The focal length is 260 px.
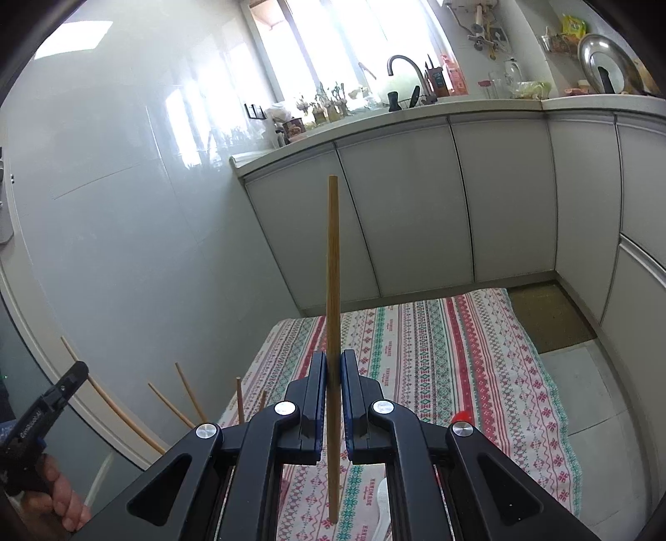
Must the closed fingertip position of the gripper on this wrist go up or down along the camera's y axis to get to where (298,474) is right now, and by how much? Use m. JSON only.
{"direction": "down", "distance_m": 0.240}

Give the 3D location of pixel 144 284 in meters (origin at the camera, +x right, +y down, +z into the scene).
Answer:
(-0.472, -0.018, 0.511)

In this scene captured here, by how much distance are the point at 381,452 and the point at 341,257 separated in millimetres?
983

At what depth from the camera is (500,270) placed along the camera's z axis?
894 mm

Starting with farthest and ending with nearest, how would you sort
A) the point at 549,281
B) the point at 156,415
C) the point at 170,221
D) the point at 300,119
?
the point at 300,119 > the point at 549,281 > the point at 170,221 > the point at 156,415

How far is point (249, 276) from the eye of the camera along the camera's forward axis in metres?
0.929

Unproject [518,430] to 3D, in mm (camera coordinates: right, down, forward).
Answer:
(261, 197, 256)

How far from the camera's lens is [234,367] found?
772mm

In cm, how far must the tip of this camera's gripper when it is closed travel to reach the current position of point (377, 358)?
38.1

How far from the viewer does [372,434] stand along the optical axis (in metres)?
0.071

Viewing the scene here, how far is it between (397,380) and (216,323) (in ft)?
1.877

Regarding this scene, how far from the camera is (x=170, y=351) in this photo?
55.7cm

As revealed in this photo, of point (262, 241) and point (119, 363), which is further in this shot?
point (262, 241)

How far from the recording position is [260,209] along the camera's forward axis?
0.988 metres

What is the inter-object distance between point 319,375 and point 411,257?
3.054ft

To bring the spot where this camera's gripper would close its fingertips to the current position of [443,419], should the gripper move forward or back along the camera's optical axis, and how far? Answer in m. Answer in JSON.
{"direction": "forward", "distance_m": 0.200}

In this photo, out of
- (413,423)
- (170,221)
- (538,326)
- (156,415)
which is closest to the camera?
(413,423)

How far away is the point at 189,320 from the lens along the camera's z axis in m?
0.638

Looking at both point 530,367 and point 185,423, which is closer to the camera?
point 530,367

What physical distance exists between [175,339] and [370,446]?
0.677 meters

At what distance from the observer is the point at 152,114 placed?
0.492m

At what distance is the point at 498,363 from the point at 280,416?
0.429 m

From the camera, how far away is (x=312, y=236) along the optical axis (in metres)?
1.007

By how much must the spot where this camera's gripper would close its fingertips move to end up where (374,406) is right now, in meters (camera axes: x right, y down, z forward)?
(0.012, 0.002, -0.050)

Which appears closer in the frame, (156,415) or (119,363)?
(119,363)

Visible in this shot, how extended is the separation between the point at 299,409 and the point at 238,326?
2.670 ft

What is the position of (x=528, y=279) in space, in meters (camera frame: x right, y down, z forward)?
(0.841, -0.055, 0.878)
